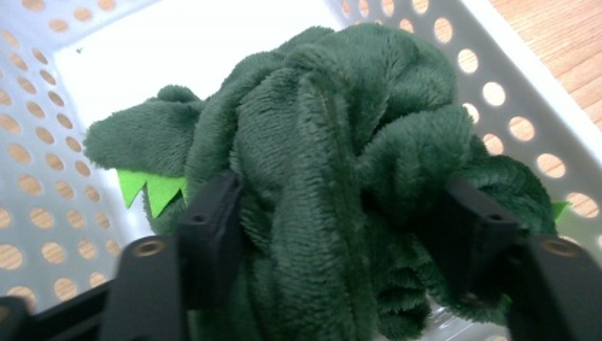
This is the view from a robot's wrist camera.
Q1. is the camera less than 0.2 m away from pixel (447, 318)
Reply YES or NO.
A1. YES

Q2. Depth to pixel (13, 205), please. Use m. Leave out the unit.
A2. 0.105

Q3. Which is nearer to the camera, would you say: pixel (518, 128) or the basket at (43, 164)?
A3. pixel (518, 128)

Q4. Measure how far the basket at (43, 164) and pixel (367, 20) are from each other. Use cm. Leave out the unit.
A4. 15.7

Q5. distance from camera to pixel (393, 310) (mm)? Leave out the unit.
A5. 99

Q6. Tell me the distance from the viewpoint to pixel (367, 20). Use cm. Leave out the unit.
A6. 14.7

